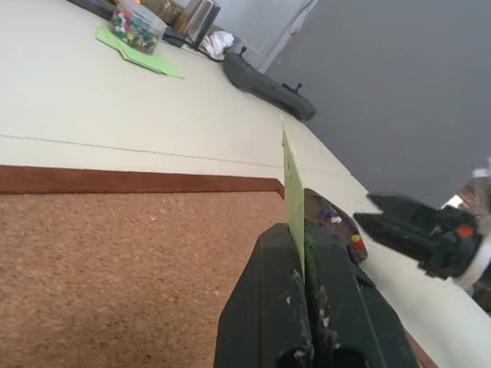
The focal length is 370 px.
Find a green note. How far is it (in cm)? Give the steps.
Pixel: (157, 63)
Endpoints: (97, 33), (183, 78)
Size in the image = √((183 - 97)² + (78 - 33)²) = 97 px
Actual size ≈ 11.3 cm
Distance = focal length × actual size / size in the image = 370 × 11.3 / 97 = 43.1 cm
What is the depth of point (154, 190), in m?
0.235
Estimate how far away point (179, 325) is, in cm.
17.2
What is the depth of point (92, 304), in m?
0.151
